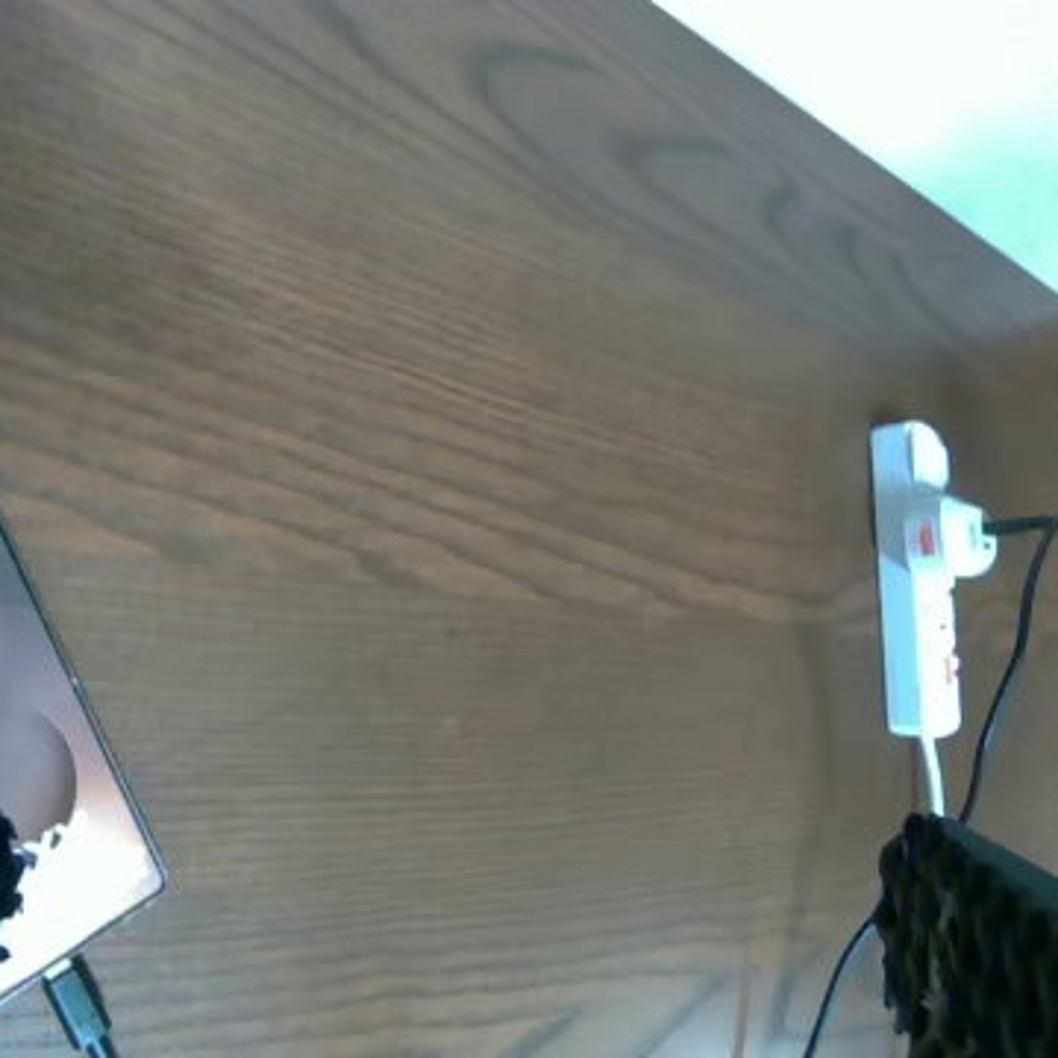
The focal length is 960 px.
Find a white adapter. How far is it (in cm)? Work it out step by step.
Position in the image: (933, 542)
Edge pixels: (928, 426), (947, 734)
Span in pixels = √((947 − 928)² + (734 − 426)²) = 309 px
True span ≈ 20.3 cm
Distance = focal length × true span ÷ span in pixels = 960 × 20.3 ÷ 309 = 63.1 cm
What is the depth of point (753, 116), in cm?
60.3
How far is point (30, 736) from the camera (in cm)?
28.1
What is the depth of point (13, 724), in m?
0.278
